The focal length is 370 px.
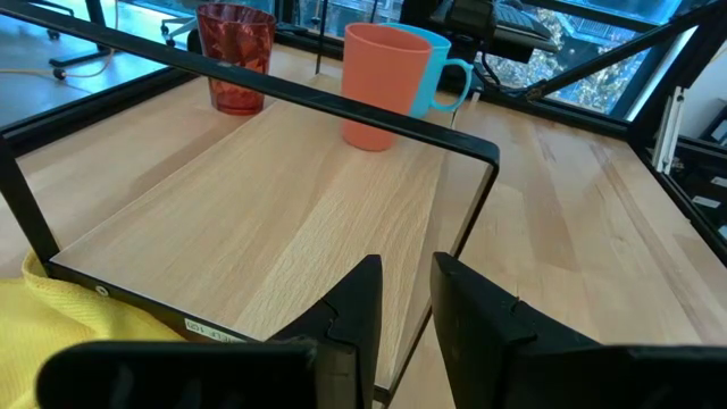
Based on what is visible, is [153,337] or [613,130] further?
[613,130]

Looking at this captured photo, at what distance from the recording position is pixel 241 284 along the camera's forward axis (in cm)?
21.4

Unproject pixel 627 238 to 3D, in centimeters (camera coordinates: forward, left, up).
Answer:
(41.4, -29.6, -3.3)

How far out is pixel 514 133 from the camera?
0.602m

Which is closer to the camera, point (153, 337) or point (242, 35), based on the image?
point (153, 337)

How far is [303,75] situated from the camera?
0.627 meters

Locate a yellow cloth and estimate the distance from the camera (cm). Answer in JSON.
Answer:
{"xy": [68, 318], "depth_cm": 20.0}

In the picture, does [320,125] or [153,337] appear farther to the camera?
[320,125]

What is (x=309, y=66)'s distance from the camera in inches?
26.38

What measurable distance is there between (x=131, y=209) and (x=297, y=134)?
17.2 centimetres

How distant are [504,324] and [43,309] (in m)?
0.248

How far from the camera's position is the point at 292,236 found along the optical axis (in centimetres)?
25.4

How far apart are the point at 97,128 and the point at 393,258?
34.8 centimetres

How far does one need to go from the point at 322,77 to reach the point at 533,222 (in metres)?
0.407

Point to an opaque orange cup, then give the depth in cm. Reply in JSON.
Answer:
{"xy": [384, 84], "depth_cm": 34.8}

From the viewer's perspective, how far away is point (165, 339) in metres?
0.192

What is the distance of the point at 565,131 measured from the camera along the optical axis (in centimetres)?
66.3

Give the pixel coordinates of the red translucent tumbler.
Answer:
(236,57)

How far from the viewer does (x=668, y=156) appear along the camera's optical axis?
570mm

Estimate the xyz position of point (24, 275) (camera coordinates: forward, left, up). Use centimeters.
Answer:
(19.6, 18.4, -3.6)
